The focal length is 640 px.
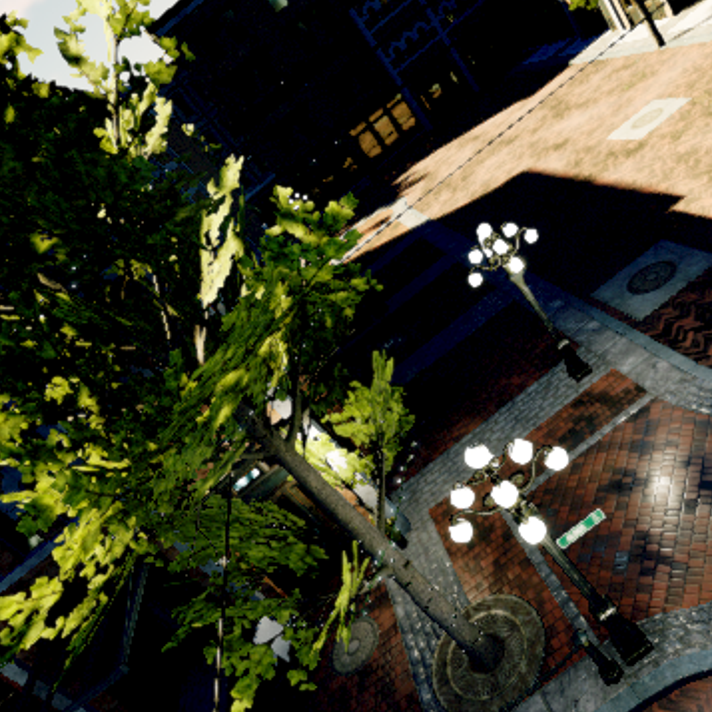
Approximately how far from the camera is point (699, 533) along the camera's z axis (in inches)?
328

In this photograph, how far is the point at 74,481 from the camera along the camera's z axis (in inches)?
172

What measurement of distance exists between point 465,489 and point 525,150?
74.0 feet

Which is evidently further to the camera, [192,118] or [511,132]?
[192,118]

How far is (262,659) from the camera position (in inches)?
270

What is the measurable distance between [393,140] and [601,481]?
37305 millimetres

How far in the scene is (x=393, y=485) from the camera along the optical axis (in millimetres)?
13726

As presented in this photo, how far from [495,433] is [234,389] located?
26.4 feet

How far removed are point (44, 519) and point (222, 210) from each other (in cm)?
386

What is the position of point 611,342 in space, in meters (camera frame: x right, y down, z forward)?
(5.12, -0.29, 12.47)

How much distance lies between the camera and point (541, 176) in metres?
22.4

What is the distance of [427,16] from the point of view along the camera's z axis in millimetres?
40305

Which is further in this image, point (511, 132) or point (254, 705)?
point (511, 132)

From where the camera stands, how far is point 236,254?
7115mm

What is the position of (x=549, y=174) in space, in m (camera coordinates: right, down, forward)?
(6.87, -6.41, 22.07)

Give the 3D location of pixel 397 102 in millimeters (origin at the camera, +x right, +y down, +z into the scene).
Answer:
(2908, -16947, 42335)

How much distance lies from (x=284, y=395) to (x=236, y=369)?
97.0 inches

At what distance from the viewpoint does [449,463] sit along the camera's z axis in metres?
13.0

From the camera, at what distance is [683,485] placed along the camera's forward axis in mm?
8997

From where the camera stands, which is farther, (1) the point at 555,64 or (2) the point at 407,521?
(1) the point at 555,64

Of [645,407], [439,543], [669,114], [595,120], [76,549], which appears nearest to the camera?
[76,549]

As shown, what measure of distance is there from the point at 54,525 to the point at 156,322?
5.60m

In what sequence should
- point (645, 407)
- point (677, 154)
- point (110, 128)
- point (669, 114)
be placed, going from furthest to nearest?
point (669, 114)
point (677, 154)
point (645, 407)
point (110, 128)
